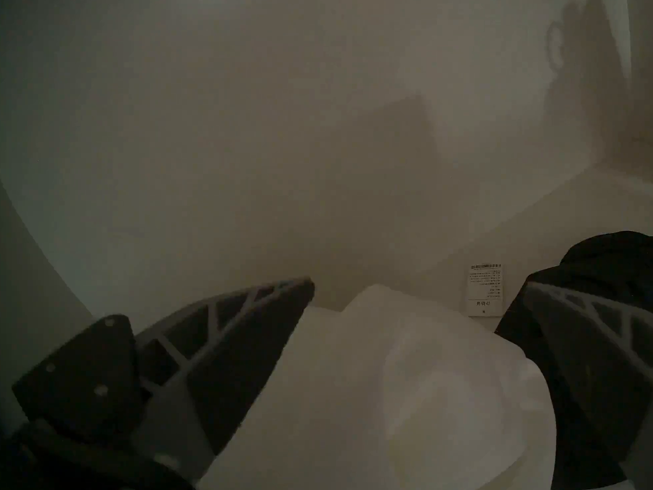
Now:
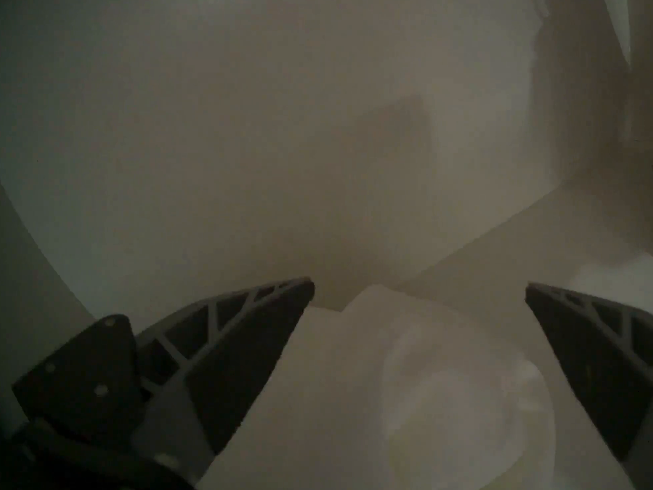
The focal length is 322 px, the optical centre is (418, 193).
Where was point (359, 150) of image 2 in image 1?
[360, 149]
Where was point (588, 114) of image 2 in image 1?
[590, 113]
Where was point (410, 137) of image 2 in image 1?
[412, 135]
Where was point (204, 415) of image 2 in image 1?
on the gripper
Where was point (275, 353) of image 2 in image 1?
on the gripper
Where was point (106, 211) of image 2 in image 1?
[108, 210]
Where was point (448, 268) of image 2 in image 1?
[450, 267]
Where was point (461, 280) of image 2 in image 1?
[462, 279]
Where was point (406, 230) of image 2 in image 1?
[408, 229]
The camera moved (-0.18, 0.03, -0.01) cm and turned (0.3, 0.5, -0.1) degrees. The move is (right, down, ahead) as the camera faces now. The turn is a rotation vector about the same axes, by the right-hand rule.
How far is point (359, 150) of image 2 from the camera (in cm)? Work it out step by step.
Match in image 1: (360, 149)
Lens distortion: small
Corrected for the turn = (360, 149) rotated by (-0.3, -0.5, 0.1) degrees = (357, 151)
Shift in x = 357 - 359 = -2 px, too small to triangulate
Depth by eye ≈ 40.2 cm
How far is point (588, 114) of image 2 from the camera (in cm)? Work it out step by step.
Match in image 1: (590, 113)
Lens distortion: too large to triangulate
Depth by eye ≈ 59.1 cm
